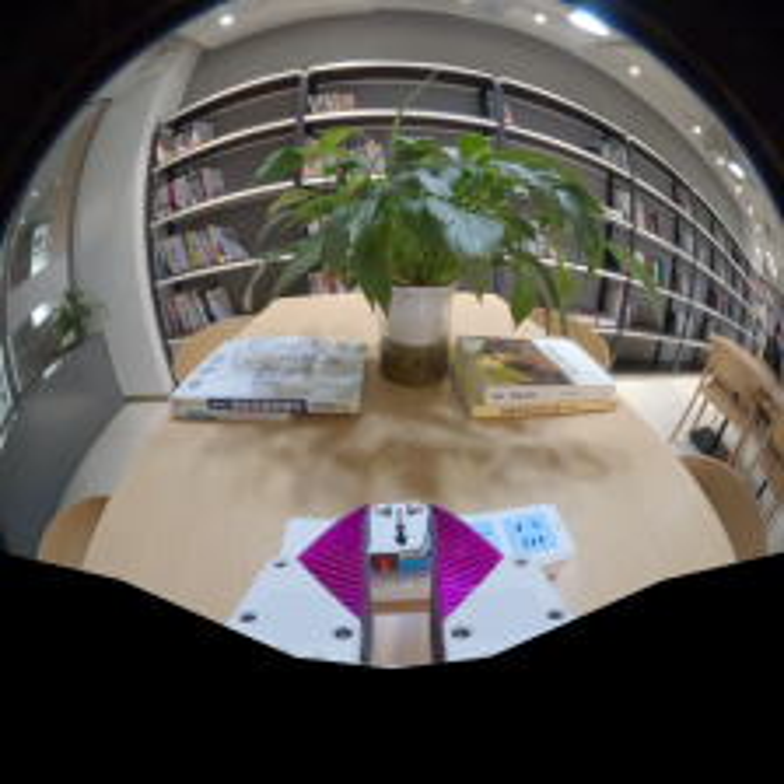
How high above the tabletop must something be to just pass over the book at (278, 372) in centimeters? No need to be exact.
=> 4
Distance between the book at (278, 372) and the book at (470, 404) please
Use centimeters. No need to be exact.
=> 24
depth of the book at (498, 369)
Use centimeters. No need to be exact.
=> 37
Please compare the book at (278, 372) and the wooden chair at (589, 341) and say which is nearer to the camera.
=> book
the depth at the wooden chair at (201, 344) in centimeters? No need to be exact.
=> 62
